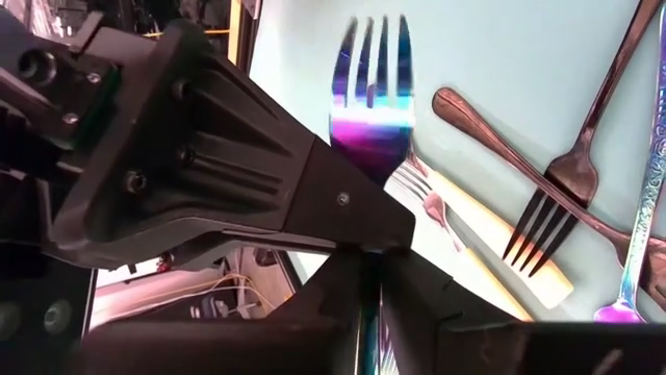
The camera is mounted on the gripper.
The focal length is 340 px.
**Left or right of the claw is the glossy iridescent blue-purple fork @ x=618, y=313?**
right

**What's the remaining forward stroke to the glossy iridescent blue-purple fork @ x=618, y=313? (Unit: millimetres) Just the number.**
36

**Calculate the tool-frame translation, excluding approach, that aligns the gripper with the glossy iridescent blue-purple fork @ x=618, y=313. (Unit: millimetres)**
right by 127; down by 56

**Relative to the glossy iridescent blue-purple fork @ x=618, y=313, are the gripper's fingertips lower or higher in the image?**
higher

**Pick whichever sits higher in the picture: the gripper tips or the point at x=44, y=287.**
the gripper tips

